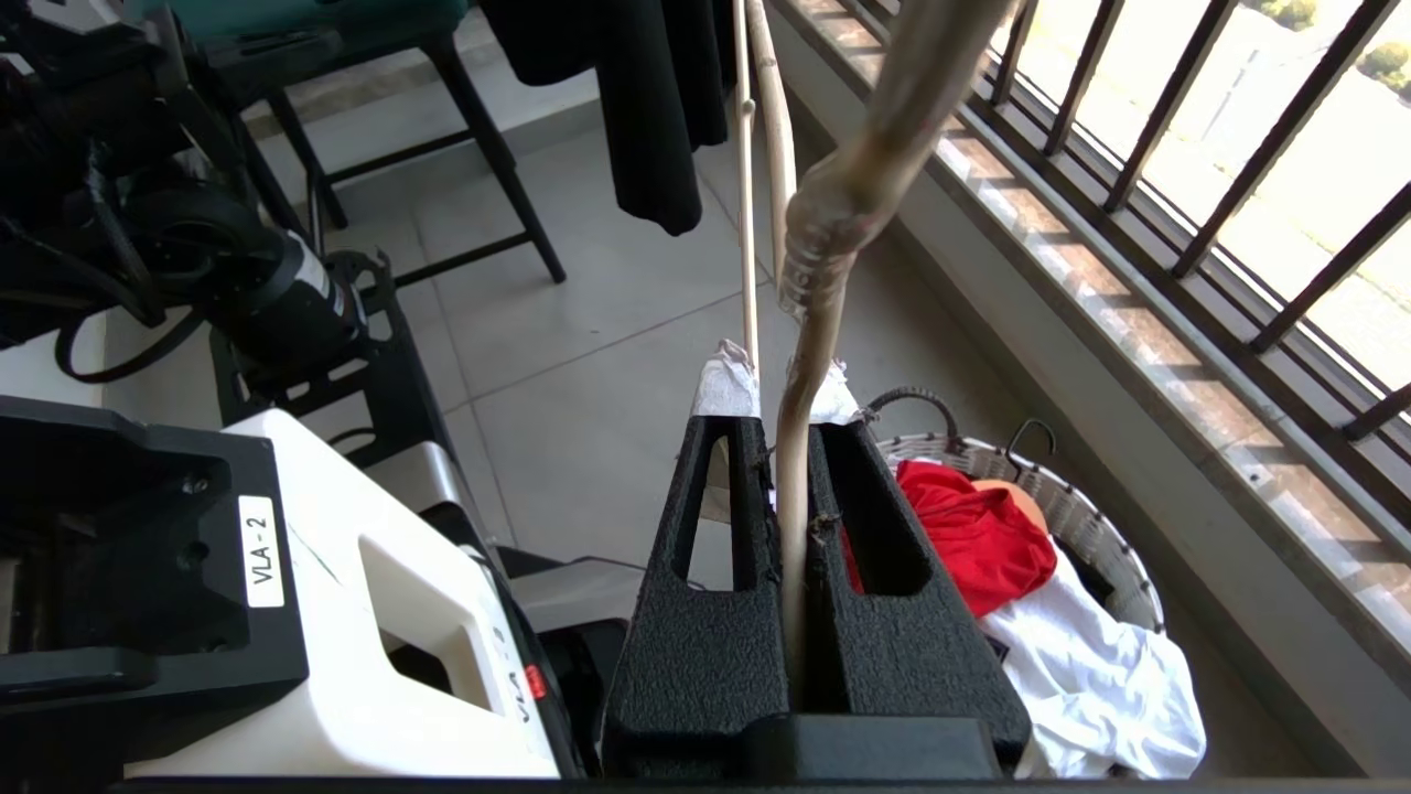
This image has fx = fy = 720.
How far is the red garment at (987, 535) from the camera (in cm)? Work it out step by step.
True size ≈ 13.9 cm
Edges: (947, 466), (1022, 596)
Size in pixels = √((1022 − 947)² + (596 − 466)²) = 150 px
Distance from the camera = focal length × true size ÷ size in pixels = 720 × 13.9 ÷ 150 = 66.7 cm
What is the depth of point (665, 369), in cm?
127.0
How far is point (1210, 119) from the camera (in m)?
0.798
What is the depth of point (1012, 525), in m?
0.698
